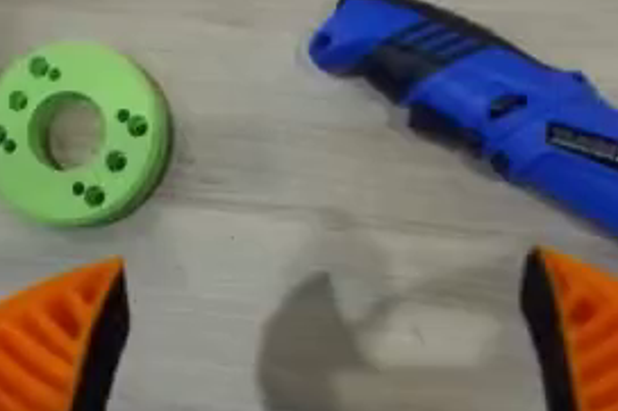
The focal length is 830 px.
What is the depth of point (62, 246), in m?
0.406
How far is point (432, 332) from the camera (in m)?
0.381
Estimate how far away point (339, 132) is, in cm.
39.4
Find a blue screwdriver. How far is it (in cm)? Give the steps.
Position in the image: (541, 123)
Edge pixels: (536, 191), (594, 88)
Apparent size = sqrt((594 - 536)^2 + (191 - 88)^2) = 118 px
True size ≈ 4.9 cm
Distance from the camera = focal length * true size / apparent size = 830 * 4.9 / 118 = 34.5 cm
